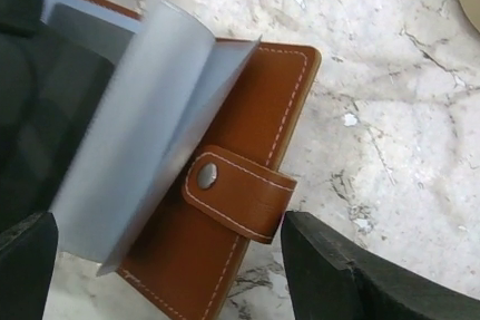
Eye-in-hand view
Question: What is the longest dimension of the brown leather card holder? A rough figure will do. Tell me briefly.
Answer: around 4 in

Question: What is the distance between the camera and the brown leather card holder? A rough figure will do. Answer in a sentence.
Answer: The camera is 6 in from the brown leather card holder.

